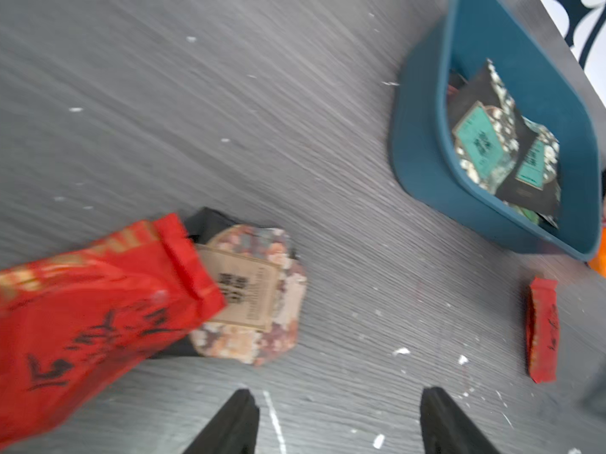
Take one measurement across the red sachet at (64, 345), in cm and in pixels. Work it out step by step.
Actual span: about 5.5 cm
Edge pixels: (30, 262), (87, 399)
Span in the image = sqrt((87 - 30)^2 + (399 - 262)^2) = 148 px
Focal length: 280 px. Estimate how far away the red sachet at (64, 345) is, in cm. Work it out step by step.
Distance = focal length * actual span / span in the image = 280 * 5.5 / 148 = 10.4 cm
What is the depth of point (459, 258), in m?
0.28
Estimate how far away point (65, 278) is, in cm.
11.3
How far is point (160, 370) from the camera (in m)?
0.14
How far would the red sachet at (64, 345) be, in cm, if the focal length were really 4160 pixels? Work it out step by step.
Distance = focal length * actual span / span in the image = 4160 * 5.5 / 148 = 154.6 cm
